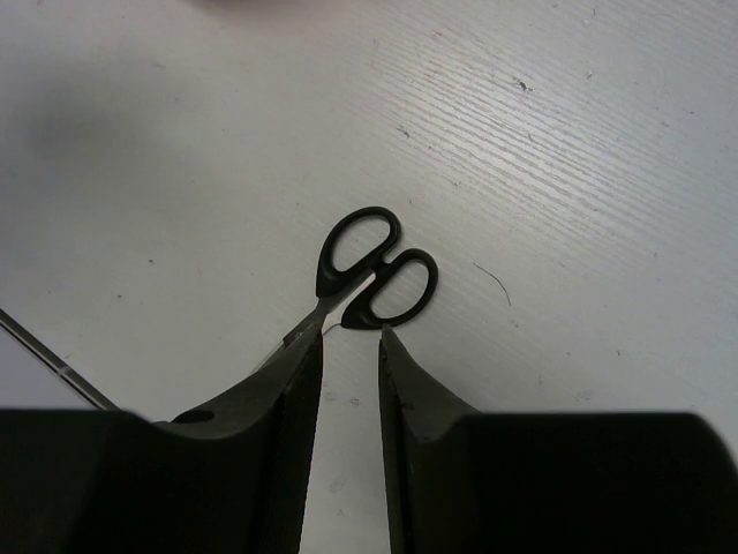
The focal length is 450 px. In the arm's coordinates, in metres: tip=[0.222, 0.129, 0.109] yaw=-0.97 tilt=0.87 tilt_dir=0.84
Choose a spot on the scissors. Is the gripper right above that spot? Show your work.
Scissors: at (344, 293)
Where the gripper would land: (407, 306)
Gap right in the image ≈ -0.035 m
Gap up in the image ≈ 0.006 m
Image right, in the arm's axes = (cos(yaw), sin(yaw)) = (cos(-0.97), sin(-0.97)) = (0.565, -0.825)
Image up, in the arm's axes = (-sin(yaw), cos(yaw)) = (0.825, 0.565)
Move = gap right × image right + gap up × image up = -0.035 × (0.565, -0.825) + 0.006 × (0.825, 0.565) = (-0.015, 0.032) m
Target = tip + move = (0.222, 0.129) + (-0.015, 0.032) = (0.207, 0.161) m
Length of the move = √((-0.015)² + 0.032²) = 0.035 m
Lined up (within 0.02 m)? 0.035 ≥ 0.02, so no
